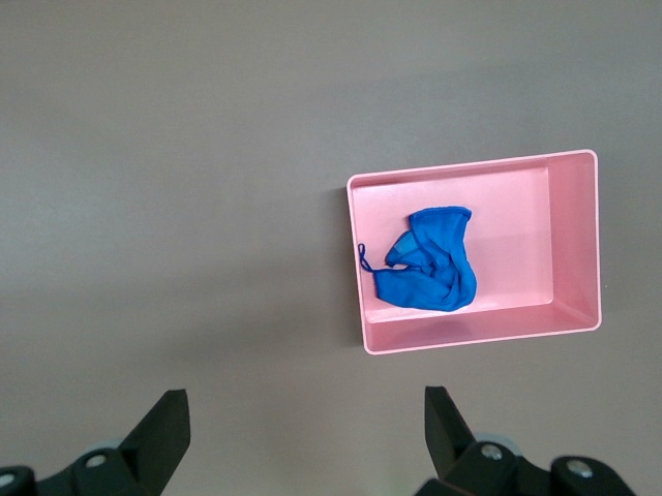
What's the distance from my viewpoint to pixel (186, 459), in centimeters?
I'd estimate 67.5 centimeters.
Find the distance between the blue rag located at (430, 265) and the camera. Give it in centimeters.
I'd say 61.0 centimeters.
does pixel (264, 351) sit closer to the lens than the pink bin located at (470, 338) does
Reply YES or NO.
NO
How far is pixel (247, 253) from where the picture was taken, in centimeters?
Around 62.6 centimeters.
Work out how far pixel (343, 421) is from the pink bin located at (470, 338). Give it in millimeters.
That's roughly 261 millimeters.
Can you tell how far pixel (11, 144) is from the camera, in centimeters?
Pixel (11, 144) sits about 60.6 centimeters away.
